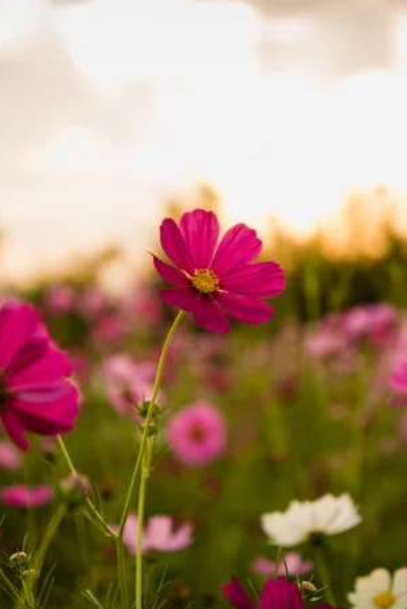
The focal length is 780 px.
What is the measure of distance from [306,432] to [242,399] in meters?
0.40

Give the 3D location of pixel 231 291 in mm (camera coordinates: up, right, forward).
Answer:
(10, 21, 584)

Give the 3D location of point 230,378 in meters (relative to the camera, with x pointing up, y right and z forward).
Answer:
(-0.26, 0.09, 2.71)

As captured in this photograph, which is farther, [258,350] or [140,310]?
[258,350]

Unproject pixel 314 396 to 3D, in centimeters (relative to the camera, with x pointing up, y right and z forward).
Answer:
(-29, 35, 250)

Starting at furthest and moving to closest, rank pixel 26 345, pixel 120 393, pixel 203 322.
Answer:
1. pixel 120 393
2. pixel 203 322
3. pixel 26 345

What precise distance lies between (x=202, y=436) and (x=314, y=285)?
2.20 feet

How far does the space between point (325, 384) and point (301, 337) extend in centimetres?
132

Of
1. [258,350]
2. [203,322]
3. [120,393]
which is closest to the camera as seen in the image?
[203,322]

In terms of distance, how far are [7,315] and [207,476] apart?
1.76m

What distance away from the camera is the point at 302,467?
216cm

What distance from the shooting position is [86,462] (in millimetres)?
2386

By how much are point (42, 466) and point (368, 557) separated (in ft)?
2.15

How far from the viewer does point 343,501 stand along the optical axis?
0.72 m

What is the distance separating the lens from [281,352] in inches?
136

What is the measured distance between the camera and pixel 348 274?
1.30m

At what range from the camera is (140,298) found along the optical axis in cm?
278

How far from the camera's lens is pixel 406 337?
1.81 metres

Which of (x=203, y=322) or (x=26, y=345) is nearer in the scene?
(x=26, y=345)

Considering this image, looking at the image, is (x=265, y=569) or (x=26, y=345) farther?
(x=265, y=569)

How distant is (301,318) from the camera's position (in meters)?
4.08

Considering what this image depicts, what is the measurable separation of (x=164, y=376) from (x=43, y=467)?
0.60 m

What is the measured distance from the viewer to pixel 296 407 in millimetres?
3194
